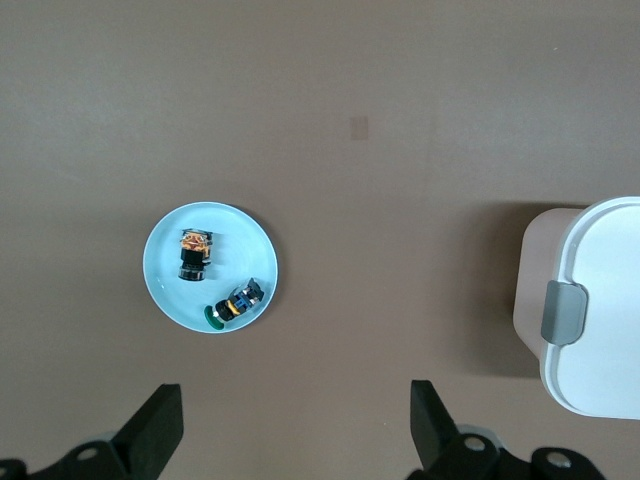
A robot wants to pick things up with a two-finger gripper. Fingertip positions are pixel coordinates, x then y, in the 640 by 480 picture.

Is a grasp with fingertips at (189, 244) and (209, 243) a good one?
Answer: No

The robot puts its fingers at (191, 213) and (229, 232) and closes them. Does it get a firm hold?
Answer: No

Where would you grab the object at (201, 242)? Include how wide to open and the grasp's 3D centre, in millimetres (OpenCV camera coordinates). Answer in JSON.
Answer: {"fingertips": [[179, 251], [219, 254]], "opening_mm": 56, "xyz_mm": [-171, 12, 535]}

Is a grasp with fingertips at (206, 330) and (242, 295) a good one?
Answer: No

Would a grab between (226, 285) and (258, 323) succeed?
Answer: Yes

